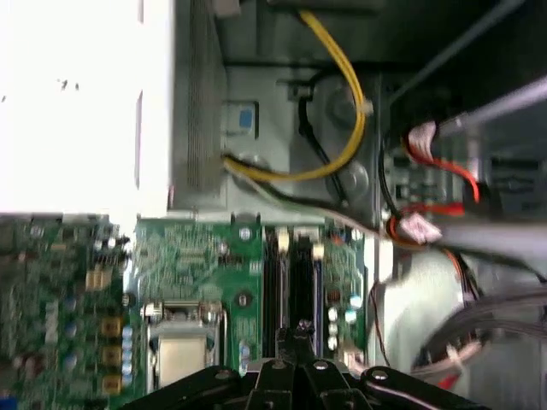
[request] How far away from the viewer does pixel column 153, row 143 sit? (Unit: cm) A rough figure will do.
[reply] About 8 cm
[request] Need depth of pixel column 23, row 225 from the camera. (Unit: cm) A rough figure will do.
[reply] About 21 cm
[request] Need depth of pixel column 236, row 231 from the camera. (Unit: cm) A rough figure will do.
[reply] About 22 cm
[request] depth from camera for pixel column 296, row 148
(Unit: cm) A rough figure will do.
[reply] About 23 cm
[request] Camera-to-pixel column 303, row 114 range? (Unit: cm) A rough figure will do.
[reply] About 23 cm
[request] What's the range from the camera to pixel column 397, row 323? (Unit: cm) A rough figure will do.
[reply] About 24 cm
